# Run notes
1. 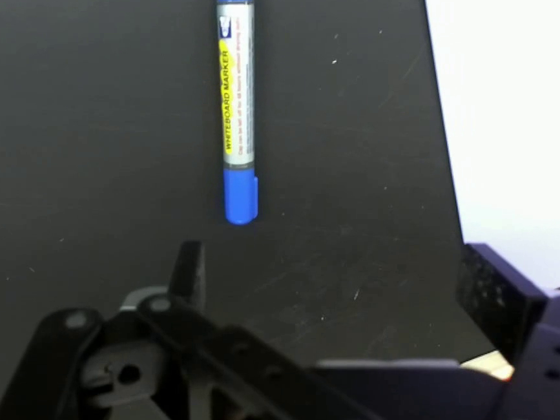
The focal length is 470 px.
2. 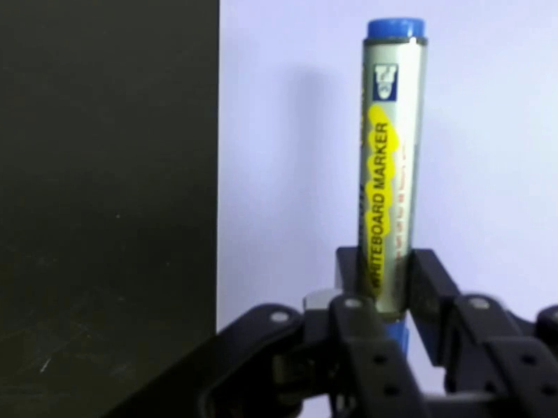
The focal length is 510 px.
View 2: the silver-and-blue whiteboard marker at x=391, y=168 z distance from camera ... 14.8 cm
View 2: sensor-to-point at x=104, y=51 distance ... 20.0 cm
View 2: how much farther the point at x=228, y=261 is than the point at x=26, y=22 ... 3.5 cm
